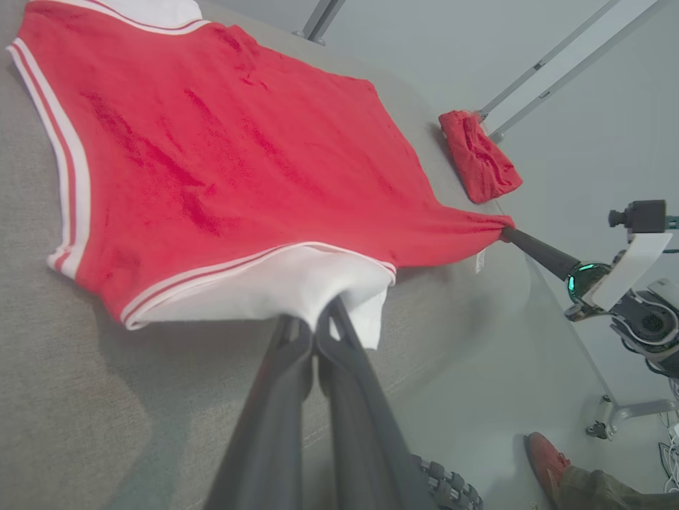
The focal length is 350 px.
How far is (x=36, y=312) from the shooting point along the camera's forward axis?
6.27 inches

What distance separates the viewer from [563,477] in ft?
2.794

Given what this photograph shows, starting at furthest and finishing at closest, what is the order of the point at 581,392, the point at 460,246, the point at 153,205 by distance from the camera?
the point at 581,392
the point at 460,246
the point at 153,205

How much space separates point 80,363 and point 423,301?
0.997 ft

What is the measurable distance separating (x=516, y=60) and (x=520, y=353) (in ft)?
3.341

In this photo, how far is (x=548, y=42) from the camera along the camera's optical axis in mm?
1255

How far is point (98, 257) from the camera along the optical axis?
0.180m

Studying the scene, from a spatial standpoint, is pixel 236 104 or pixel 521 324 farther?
pixel 521 324

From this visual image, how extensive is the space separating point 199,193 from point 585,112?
147.0 cm

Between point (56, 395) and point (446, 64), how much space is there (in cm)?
128.8

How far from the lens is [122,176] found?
0.211m

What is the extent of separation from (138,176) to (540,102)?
1.539 meters

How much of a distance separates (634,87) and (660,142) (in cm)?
20.3

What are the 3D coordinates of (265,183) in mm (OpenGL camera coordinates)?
(-61, 58, -286)

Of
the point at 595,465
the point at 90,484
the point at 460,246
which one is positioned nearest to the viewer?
the point at 90,484

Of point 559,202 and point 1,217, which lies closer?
point 1,217

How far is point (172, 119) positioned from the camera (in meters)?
0.255

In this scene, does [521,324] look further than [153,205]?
Yes

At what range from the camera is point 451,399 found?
81.0 centimetres

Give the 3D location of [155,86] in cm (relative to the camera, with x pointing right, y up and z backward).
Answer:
(-14.2, 13.0, -26.1)

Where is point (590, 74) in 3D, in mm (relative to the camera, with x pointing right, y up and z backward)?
(868, 627, -1239)

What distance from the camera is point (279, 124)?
13.32 inches

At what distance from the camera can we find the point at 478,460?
0.767 meters
